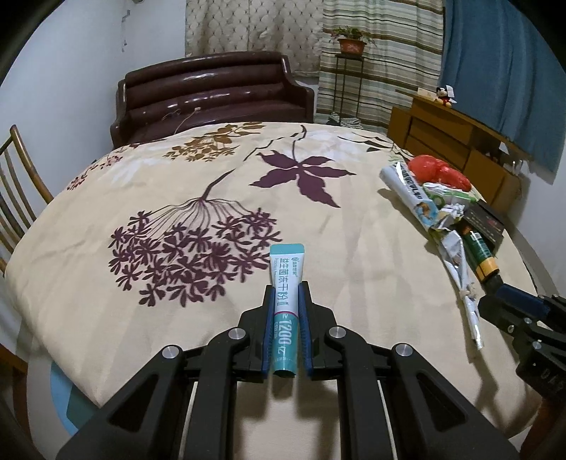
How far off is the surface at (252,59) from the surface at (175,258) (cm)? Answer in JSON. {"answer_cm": 248.8}
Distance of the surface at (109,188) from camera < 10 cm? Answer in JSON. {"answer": false}
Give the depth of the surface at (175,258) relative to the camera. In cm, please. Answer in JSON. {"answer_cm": 15.3}
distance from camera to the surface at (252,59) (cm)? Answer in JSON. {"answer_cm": 171.7}
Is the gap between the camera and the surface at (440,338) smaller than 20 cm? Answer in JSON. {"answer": true}
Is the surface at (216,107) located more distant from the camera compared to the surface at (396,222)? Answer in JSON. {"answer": true}
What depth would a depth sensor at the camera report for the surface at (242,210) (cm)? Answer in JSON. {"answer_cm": 19.6}
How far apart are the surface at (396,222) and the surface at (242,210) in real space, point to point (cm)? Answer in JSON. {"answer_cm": 14.8}
